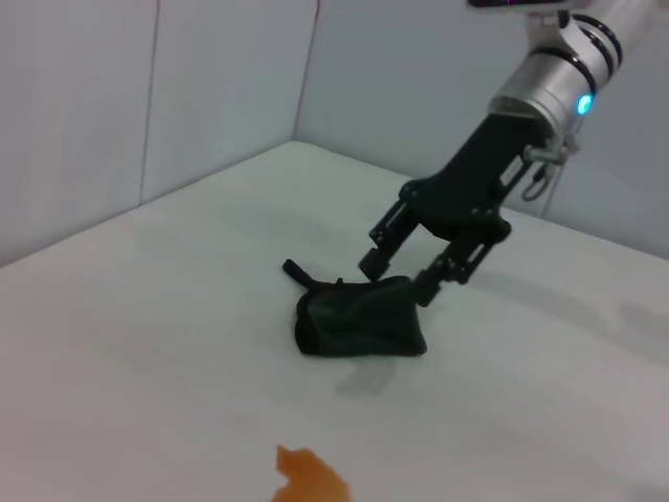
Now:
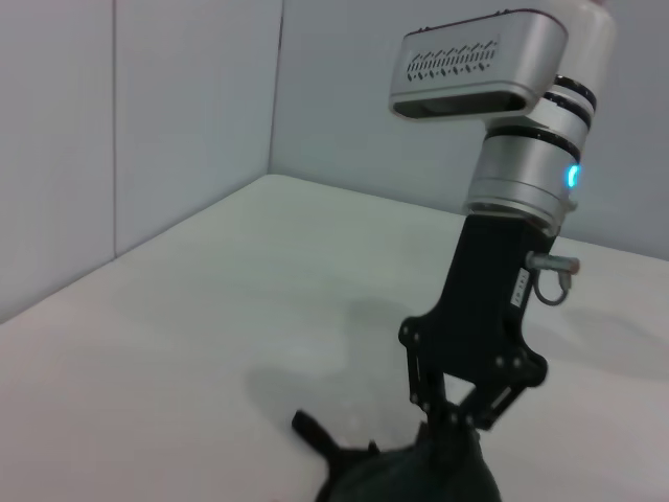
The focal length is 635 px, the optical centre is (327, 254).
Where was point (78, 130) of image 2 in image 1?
[119, 75]
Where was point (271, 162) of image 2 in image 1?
[296, 131]
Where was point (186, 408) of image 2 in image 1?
[202, 352]
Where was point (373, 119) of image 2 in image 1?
[402, 96]
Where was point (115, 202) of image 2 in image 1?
[146, 151]
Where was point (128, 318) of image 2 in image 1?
[150, 263]
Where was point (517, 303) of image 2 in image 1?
moved
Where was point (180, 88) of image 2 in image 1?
[218, 45]
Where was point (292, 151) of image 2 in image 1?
[318, 120]
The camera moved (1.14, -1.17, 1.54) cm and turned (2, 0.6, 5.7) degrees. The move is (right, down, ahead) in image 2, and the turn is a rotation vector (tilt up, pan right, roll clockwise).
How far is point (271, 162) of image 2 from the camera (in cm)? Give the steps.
Match in image 1: (296, 131)
Lens distortion: small
With the camera's turn undone = (296, 131) rotated by (-2, -0.6, -5.7) degrees = (279, 158)
Disparity in x = 279 − 271 = 8 px, too small to triangulate
Depth ≈ 97.9 cm
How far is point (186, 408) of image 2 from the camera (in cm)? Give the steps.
Match in image 1: (202, 352)
Lens distortion: small
With the camera's turn undone = (202, 352) rotated by (-2, -0.6, -5.7) degrees = (206, 387)
Disparity in y = 387 − 408 = -21 px
Pixels from centre = 387 − 254 = 133 px
Depth = (focal length × move down − pixels from centre × move ahead) / disparity = (635 × (-1.17) − 133 × 1.54) / (-21) = (-742.95 − 204.82) / (-21) = -947.77 / (-21) = 45.1 cm
